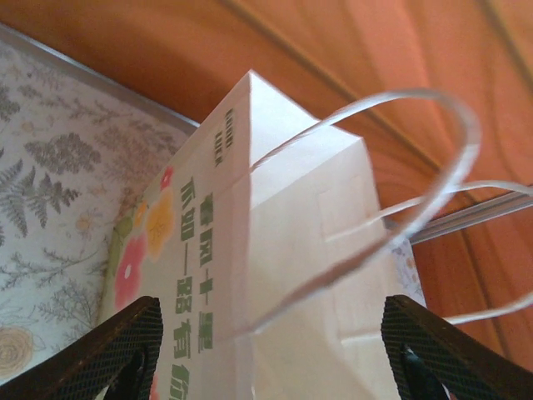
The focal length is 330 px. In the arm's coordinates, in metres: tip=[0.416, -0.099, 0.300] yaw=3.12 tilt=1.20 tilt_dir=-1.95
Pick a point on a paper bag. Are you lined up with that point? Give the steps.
Paper bag: pixel (221, 237)
Spot straight below the gripper: (46, 381)
Error right in the picture ~ 0.015 m
Error up in the picture ~ 0.050 m
Picture right, in the arm's axes = (cos(yaw), sin(yaw)) = (cos(3.12), sin(3.12)) = (-1.000, 0.022)
Picture up, in the arm's axes = (-sin(yaw), cos(yaw)) = (-0.022, -1.000)
Move = error right * picture right + error up * picture up = 0.015 * (-1.000, 0.022) + 0.050 * (-0.022, -1.000) = (-0.016, -0.050) m
Target = tip + move = (0.416, -0.099) + (-0.016, -0.050) = (0.400, -0.149) m
Length of the move = sqrt((-0.016)**2 + (-0.050)**2) = 0.052 m
Lined up (within 0.02 m)? 0.052 >= 0.02, so no
